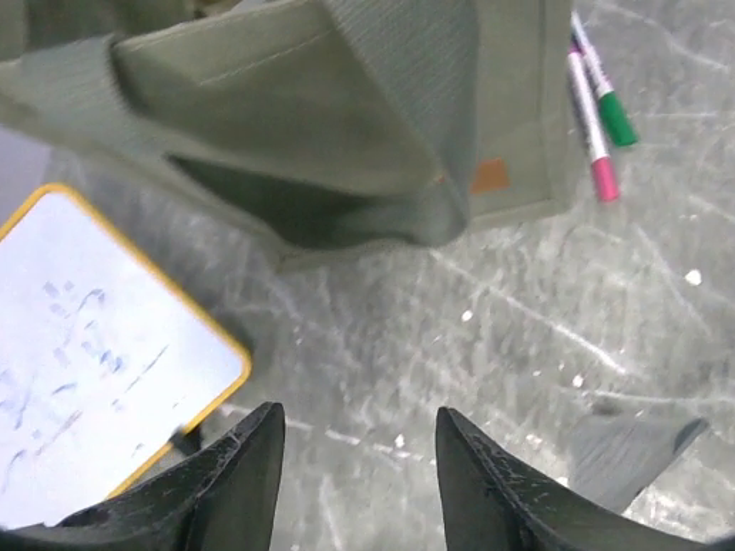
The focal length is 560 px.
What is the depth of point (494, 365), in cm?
42.6
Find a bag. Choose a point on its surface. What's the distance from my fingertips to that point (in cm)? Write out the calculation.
Where the fingertips would meet: pixel (367, 415), depth ≈ 14.9 cm
Bag: pixel (312, 121), depth ≈ 23.7 cm
Forward = object depth − fingertip depth = 23.7 − 14.9 = 8.8 cm
Right of the fingertips ≈ -2.3 cm
Down from the fingertips ≈ -11.4 cm
Distance = √(forward² + right² + down²) = √(8.8² + (-2.3)² + (-11.4)²) = 14.6 cm
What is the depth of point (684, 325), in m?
0.386
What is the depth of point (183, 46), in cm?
18.6
